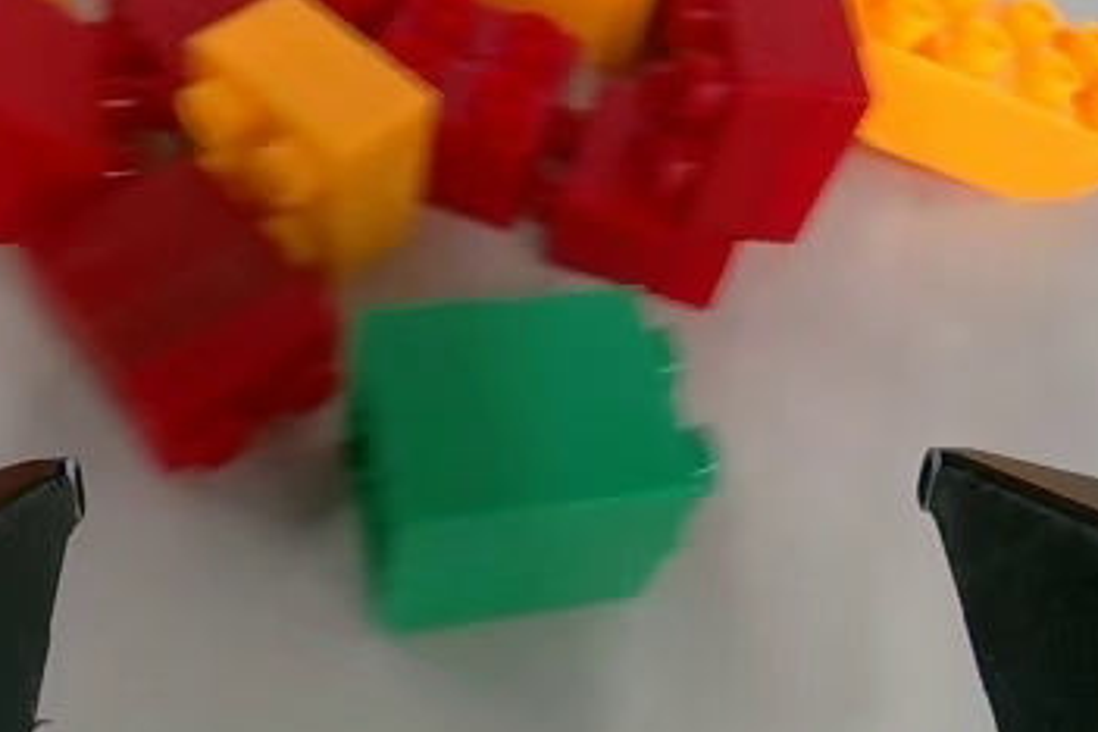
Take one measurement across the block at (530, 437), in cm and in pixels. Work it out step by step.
Real span: about 4.1 cm
Endpoints: (512, 298), (554, 611)
Span in the image = sqrt((554 - 512)^2 + (611 - 298)^2) = 316 px
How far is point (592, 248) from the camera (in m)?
0.192
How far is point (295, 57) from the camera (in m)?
0.175
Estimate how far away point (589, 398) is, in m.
0.148
